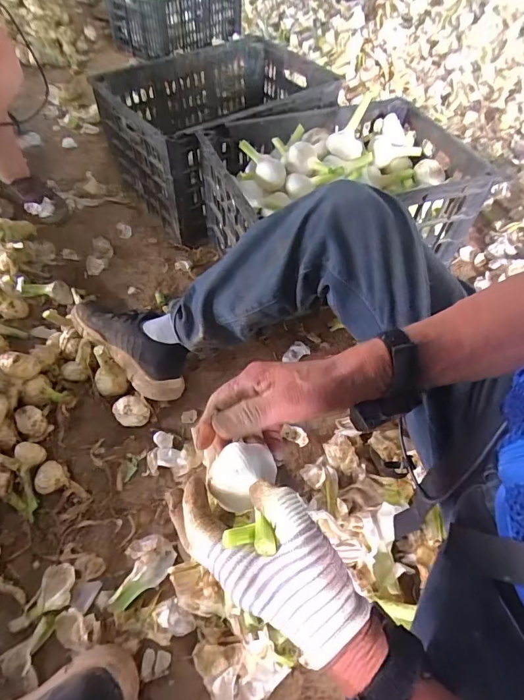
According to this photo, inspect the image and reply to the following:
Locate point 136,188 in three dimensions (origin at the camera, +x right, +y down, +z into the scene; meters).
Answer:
(-0.306, -0.392, 0.983)

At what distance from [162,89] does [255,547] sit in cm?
107.7

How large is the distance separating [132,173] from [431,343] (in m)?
0.874

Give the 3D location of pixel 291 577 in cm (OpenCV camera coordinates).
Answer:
(2.0, 15.1, 26.9)

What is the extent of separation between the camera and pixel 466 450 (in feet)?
1.397

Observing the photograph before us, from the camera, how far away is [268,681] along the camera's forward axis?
493 millimetres

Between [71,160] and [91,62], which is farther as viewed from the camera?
[91,62]

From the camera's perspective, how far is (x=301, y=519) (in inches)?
10.86

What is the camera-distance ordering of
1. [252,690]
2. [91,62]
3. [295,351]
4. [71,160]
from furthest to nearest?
[91,62] → [71,160] → [295,351] → [252,690]

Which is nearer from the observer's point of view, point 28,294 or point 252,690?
point 252,690

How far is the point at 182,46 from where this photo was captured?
1.422 metres

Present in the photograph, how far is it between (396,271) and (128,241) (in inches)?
27.16

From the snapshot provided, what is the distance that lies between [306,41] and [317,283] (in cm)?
137.8

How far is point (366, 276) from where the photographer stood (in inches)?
19.54

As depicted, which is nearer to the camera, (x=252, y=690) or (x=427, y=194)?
(x=252, y=690)

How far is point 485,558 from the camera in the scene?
0.329 m

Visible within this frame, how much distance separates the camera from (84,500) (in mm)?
617

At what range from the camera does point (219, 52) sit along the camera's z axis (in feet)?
3.201

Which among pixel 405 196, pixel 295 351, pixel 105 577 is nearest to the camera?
pixel 105 577

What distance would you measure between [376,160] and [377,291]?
1.574ft

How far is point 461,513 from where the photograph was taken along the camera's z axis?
375mm

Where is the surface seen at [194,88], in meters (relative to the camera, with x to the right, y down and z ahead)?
(-0.172, -0.666, 1.028)

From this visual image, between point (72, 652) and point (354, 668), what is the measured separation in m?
0.434
